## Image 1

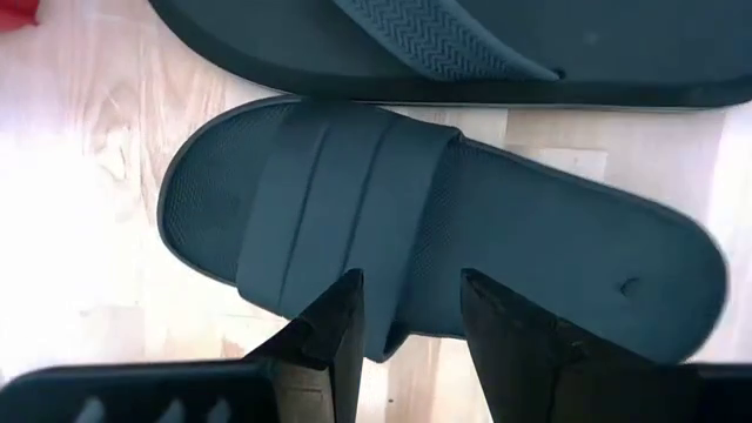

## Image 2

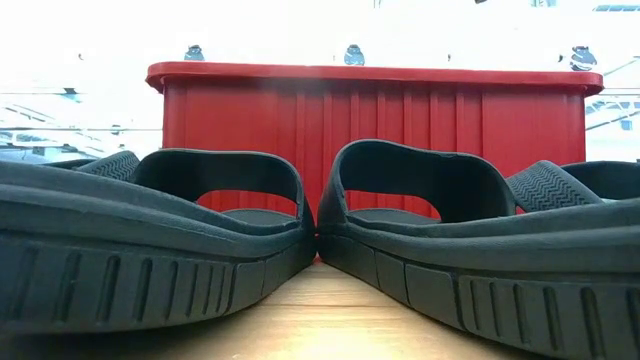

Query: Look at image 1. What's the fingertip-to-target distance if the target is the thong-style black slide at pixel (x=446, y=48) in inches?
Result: 3.4 in
